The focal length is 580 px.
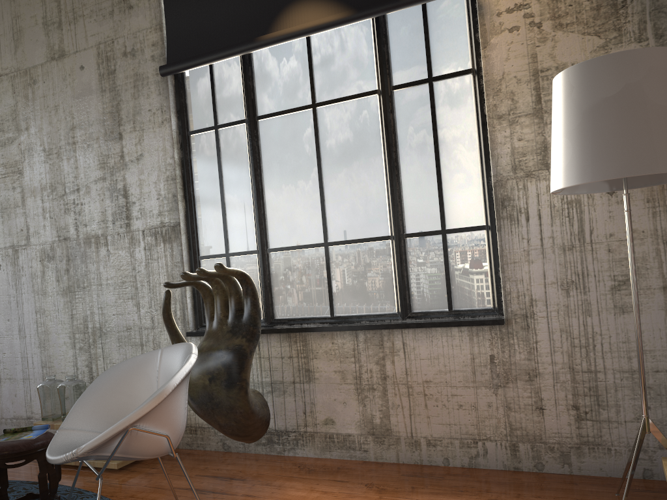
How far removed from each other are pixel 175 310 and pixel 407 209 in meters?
2.11

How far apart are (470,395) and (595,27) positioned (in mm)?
2375

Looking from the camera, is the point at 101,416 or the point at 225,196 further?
the point at 225,196

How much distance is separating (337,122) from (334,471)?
248 centimetres

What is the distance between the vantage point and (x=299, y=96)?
14.3 feet

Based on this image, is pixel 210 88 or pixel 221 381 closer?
pixel 221 381

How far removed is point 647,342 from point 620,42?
5.72 ft

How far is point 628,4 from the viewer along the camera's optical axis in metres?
3.32

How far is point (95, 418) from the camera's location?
10.7 ft

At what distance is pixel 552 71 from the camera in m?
3.50

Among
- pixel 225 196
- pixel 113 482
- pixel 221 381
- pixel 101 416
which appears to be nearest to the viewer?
pixel 101 416

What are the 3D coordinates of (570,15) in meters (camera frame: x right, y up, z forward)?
(1.42, 1.51, 3.45)

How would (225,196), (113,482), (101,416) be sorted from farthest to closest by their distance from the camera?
(225,196), (113,482), (101,416)

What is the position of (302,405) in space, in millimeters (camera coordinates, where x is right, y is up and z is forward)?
(-231, -1027, 4315)

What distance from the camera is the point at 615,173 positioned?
255 centimetres

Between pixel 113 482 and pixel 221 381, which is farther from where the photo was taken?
pixel 113 482

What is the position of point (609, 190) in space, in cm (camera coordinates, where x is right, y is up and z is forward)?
(152, 43, 318)

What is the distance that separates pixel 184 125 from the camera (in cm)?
478

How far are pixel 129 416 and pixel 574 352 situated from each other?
2.56m

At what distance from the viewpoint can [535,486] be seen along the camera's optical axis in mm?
3415

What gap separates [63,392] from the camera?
4578 millimetres

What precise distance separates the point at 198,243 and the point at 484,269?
2.34 meters

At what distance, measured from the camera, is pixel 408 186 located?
158 inches
